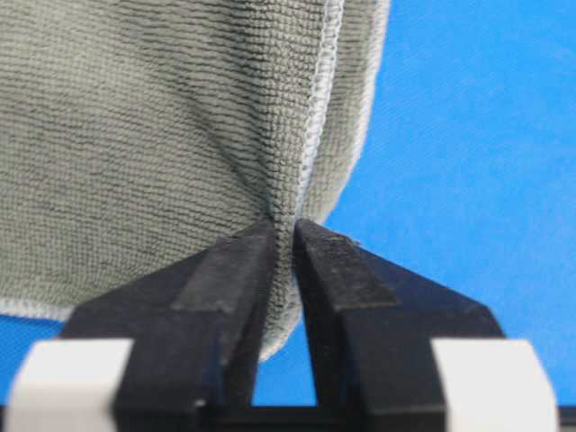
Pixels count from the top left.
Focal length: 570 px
Work out how far point <185, 62> is from the camera's viewpoint.
=> About 0.174m.
How long would a straight line from point <384, 231> to point <29, 299> be?
=> Close to 0.116m.
What's the distance from my viewpoint to point <112, 39>?
=> 0.176m or so.
distance camera point <99, 267>
=> About 0.182m from the camera.
Point <293, 400> — depth?
=> Estimated at 0.193m.
